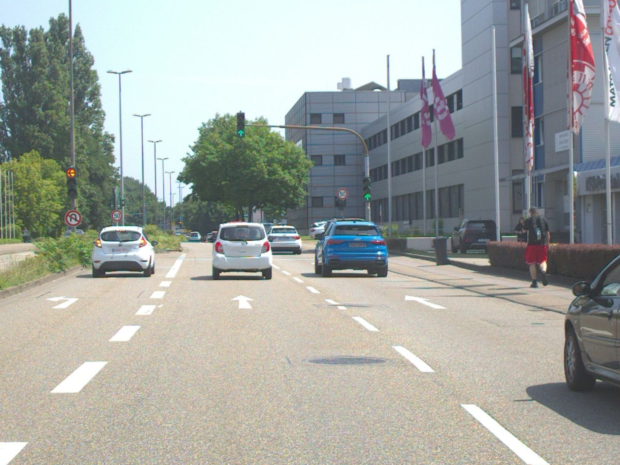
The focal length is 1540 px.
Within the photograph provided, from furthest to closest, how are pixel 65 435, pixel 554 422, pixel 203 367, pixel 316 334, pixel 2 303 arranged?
pixel 2 303
pixel 316 334
pixel 203 367
pixel 554 422
pixel 65 435

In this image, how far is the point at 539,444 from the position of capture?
10.9 metres

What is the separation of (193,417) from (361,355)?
596cm

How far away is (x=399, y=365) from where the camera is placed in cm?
1646

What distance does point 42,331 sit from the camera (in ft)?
68.8

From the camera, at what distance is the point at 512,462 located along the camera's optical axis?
10079 mm

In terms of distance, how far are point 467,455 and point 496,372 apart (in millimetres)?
5687

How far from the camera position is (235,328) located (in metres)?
22.1

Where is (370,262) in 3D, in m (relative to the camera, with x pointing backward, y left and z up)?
(-42.26, -1.66, -0.82)

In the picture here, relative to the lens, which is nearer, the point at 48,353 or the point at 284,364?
the point at 284,364

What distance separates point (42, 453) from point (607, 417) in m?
4.69

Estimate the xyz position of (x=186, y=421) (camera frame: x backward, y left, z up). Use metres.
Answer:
(-11.78, 0.95, -1.44)

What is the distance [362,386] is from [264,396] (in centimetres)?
132

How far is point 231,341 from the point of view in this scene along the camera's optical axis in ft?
64.5

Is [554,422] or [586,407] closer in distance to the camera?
[554,422]

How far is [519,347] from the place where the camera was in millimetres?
19219

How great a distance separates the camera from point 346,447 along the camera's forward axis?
35.1ft

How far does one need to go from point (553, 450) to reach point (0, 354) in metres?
8.75

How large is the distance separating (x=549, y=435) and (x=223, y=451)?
2.57 meters

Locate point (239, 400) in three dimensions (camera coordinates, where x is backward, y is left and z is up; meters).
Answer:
(-13.18, 0.60, -1.43)

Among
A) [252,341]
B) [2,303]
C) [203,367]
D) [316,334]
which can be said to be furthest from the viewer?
[2,303]

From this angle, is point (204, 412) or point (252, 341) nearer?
point (204, 412)

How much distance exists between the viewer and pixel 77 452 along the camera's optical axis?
33.5 feet
